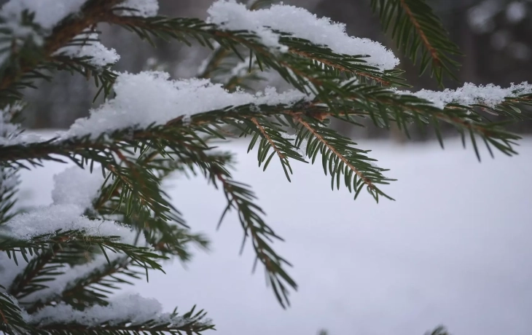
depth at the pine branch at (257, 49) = 21 cm
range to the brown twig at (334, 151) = 27 cm
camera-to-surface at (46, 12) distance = 21 cm
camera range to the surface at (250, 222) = 20 cm
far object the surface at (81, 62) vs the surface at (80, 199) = the surface at (80, 199)
